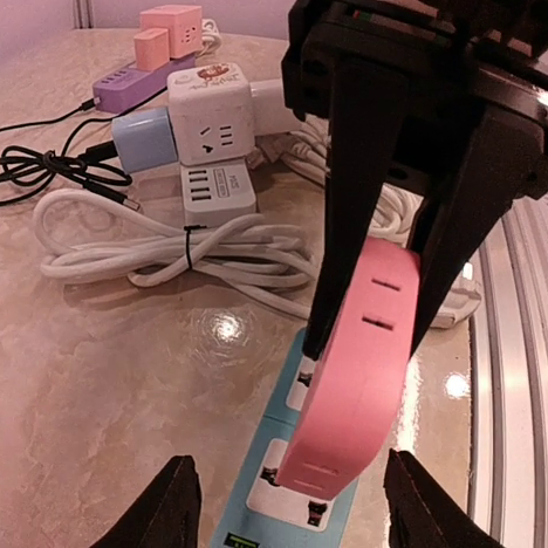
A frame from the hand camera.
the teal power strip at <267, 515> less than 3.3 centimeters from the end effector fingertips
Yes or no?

no

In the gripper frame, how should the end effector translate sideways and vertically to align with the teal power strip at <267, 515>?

left: 0.8 centimeters, down: 6.4 centimeters

